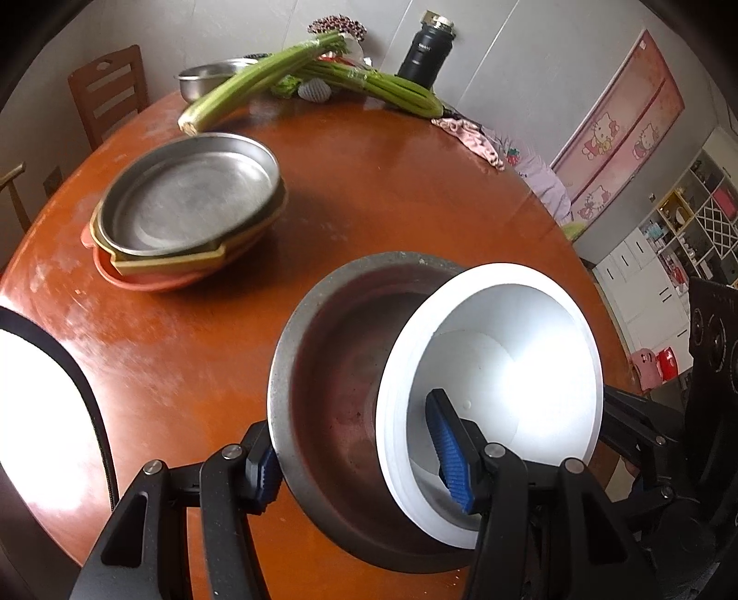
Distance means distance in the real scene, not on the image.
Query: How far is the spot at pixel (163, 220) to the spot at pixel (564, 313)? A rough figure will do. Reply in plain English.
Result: It comes to 10 inches.
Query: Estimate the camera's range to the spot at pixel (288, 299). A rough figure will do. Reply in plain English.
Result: Roughly 7 inches from the viewpoint.
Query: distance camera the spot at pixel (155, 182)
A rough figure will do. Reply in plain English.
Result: About 6 inches from the camera.
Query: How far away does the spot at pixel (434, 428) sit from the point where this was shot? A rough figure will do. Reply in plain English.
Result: Its depth is about 4 inches.
